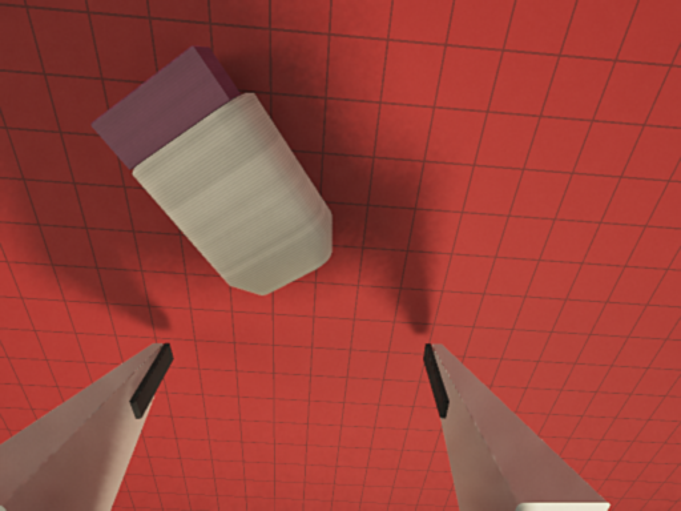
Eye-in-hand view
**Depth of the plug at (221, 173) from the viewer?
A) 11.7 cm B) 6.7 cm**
B

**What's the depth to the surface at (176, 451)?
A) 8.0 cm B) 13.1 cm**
B

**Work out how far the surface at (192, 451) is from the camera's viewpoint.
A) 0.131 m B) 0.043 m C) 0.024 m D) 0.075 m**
A

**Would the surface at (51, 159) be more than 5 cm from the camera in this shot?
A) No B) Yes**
B

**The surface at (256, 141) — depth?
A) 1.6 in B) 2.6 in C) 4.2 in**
B

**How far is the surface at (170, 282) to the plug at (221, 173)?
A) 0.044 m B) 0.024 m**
A

